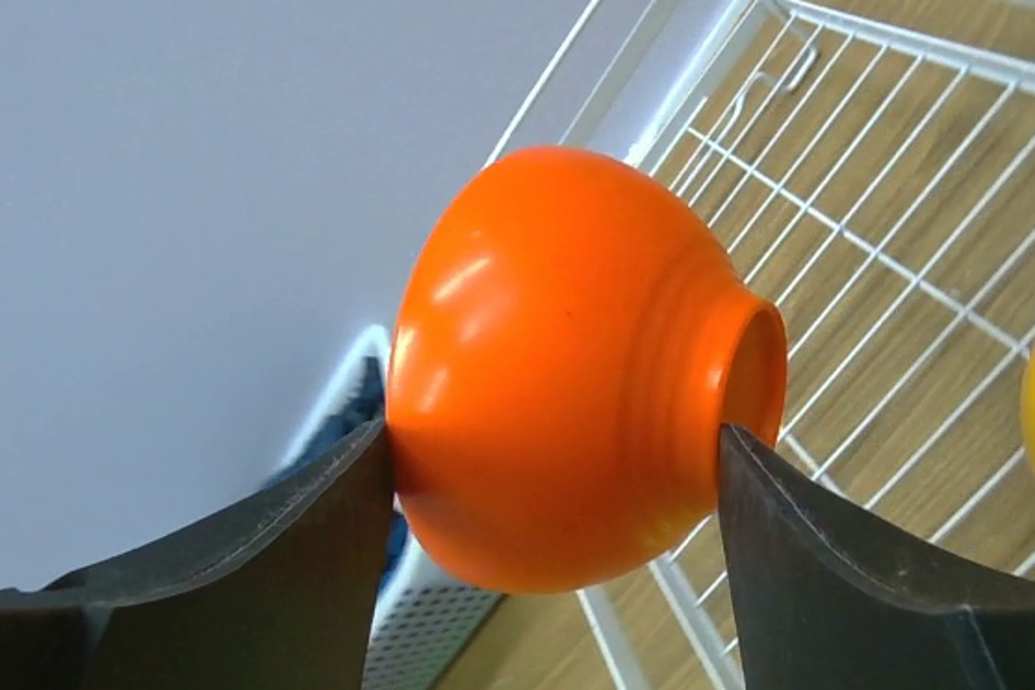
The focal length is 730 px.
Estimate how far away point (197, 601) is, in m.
0.071
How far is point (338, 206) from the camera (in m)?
0.553
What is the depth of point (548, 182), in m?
0.149
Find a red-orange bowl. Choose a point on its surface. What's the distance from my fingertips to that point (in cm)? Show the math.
Where the fingertips would meet: pixel (557, 441), depth ≈ 14.9 cm
Red-orange bowl: pixel (566, 370), depth ≈ 13.4 cm
Forward = object depth − fingertip depth = 13.4 − 14.9 = -1.5 cm
Right of the fingertips ≈ 0.2 cm
Down from the fingertips ≈ -1.5 cm
Total distance = √(forward² + right² + down²) = √((-1.5)² + 0.2² + (-1.5)²) = 2.1 cm
